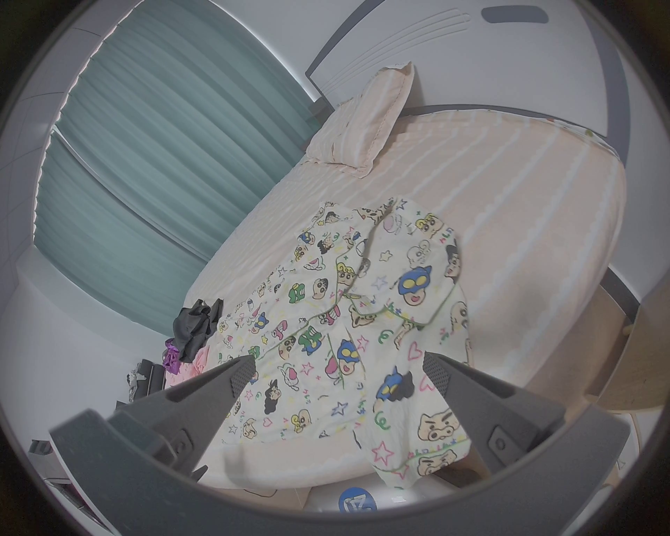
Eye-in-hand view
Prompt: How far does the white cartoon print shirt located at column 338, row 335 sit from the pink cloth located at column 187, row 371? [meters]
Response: 0.643

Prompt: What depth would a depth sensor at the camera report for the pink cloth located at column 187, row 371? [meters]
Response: 0.486

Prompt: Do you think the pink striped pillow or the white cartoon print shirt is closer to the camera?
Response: white cartoon print shirt

